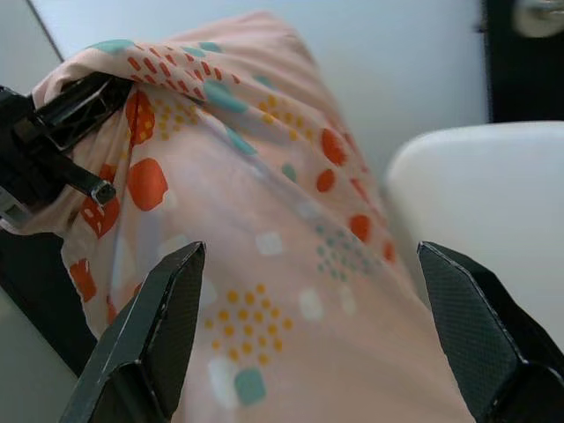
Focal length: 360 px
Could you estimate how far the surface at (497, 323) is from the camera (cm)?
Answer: 7.3 cm
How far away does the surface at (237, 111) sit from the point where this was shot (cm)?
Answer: 27.5 cm
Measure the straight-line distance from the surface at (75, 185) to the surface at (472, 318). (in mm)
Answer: 213 mm
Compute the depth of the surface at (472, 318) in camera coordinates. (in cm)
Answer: 8.3 cm
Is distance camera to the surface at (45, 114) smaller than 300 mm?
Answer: Yes
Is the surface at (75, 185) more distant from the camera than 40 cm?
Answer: No
